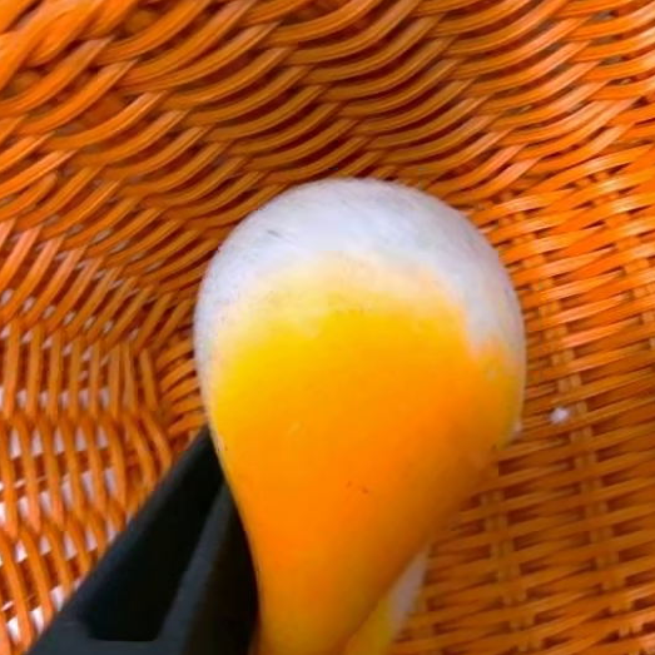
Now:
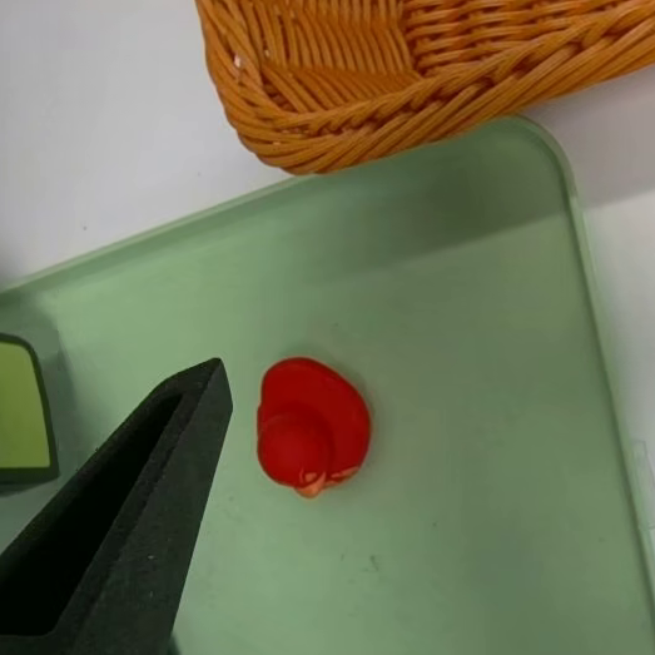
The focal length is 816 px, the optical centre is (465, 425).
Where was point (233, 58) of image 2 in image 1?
out of view
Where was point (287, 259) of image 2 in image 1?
out of view
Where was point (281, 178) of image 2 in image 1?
out of view
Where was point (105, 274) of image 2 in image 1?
out of view
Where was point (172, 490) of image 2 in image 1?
on the gripper
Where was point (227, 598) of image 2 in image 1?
out of view
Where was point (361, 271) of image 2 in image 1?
out of view
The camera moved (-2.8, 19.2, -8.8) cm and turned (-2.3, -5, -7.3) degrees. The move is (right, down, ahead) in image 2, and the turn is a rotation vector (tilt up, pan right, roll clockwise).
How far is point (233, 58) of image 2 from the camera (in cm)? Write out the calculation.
Match in image 1: out of view, so can't triangulate
Estimated depth ≈ 24.5 cm
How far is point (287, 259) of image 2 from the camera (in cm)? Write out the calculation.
Match in image 1: out of view, so can't triangulate
Estimated depth ≈ 33.9 cm
